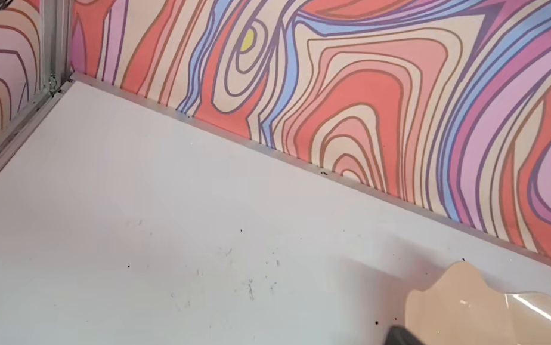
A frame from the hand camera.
[request] What's the camera's distance to the spot at pixel (531, 158) in mm? Roughly is fine. Reply in plain English.
[reply] Its depth is about 629 mm.
[request] Camera-to-spot at pixel (151, 292) range in mm? Roughly is fine. Reply in plain English.
[reply] Around 398 mm.
[request] Depth of the spot at pixel (348, 234) from the viewer in mm? Roughly is fine. Reply in plain English.
[reply] Roughly 566 mm.
